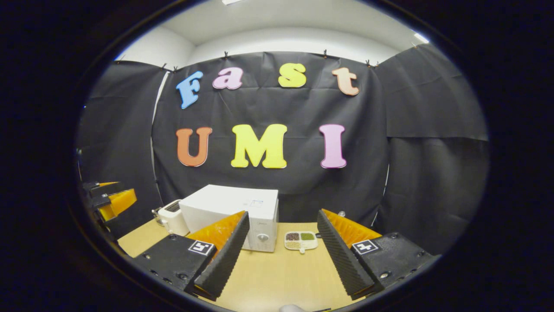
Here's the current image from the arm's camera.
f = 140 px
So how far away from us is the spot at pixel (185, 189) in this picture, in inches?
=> approximately 33.8 in
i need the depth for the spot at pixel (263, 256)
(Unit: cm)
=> approximately 46.0 cm
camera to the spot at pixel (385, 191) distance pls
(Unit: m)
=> approximately 0.767 m
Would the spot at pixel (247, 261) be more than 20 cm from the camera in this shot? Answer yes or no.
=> yes
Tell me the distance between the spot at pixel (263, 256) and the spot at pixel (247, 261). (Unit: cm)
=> approximately 8.0 cm
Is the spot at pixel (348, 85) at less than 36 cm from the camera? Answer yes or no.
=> no
